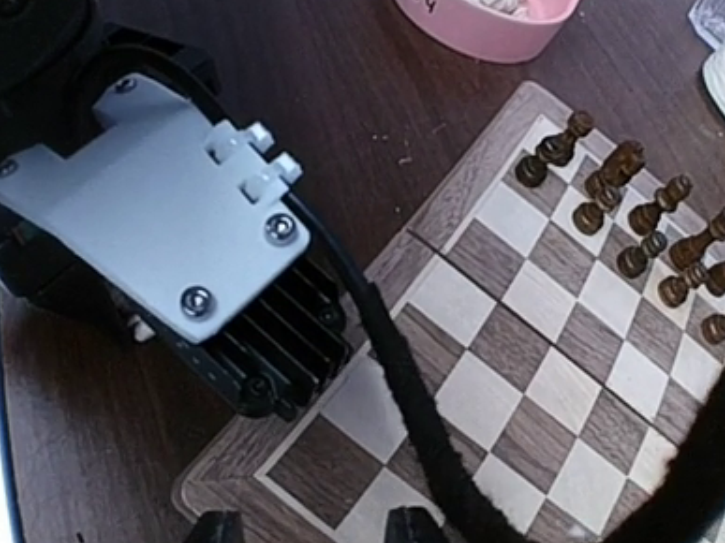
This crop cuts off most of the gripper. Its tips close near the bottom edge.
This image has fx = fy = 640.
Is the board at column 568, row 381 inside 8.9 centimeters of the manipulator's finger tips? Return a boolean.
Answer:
false
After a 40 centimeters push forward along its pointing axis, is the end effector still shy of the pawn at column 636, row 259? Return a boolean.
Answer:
false
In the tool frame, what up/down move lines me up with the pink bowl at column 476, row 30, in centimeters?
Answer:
up 3.3 centimeters
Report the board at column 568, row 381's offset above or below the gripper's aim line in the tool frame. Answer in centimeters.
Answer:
down 8.1 centimeters
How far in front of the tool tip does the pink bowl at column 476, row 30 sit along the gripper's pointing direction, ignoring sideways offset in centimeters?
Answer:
31.2 centimeters
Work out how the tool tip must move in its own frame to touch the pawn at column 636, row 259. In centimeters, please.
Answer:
right 15.7 centimeters, then down 5.1 centimeters, then forward 18.0 centimeters
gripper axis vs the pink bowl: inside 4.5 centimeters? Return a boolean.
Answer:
false
